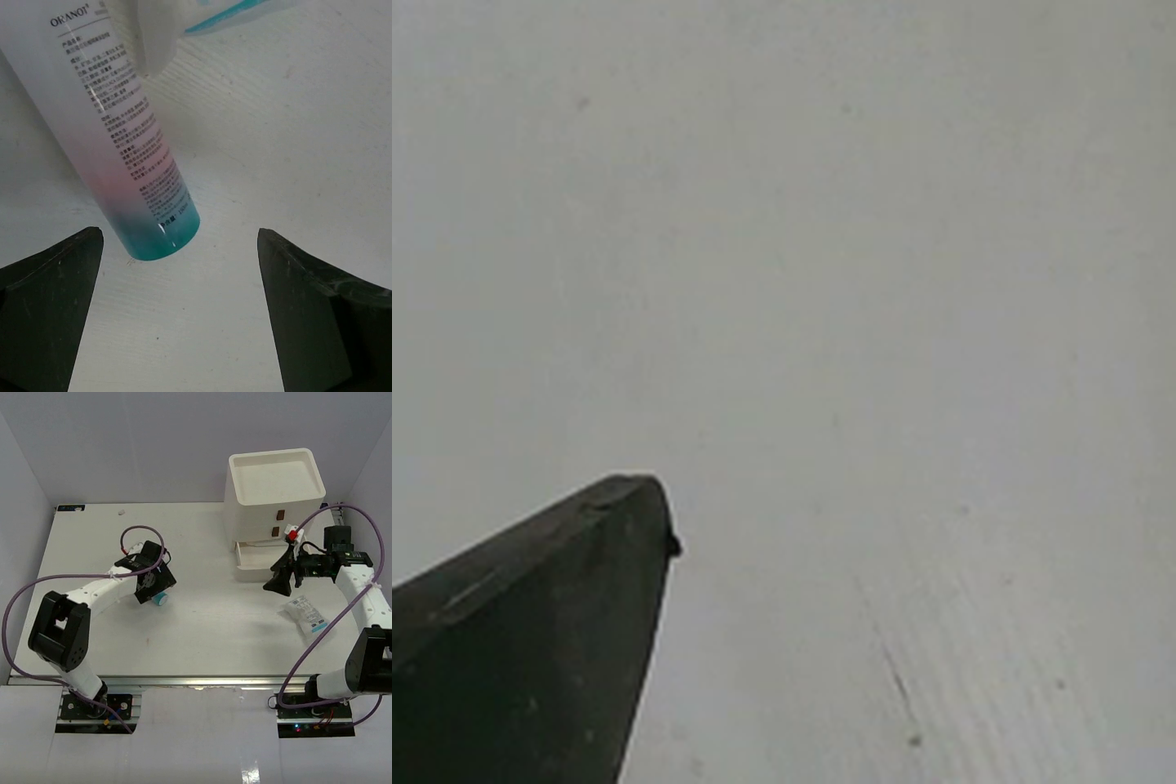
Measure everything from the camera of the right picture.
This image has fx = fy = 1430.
is point (812, 52) nearer to camera compared to point (565, 661)
A) No
B) Yes
A) No

is point (434, 31) nearer to camera compared to the table located at (1005, 12)
A) Yes
B) No
B) No

is point (798, 708) nearer to camera compared to point (547, 52)
A) Yes
B) No
A) Yes

What's the camera depth reading for point (1156, 559)?
A) 30.8cm
B) 20.3cm
A) 30.8cm

Is point (725, 589) nearer than 80cm to the camera or not?
A) Yes
B) No
A) Yes

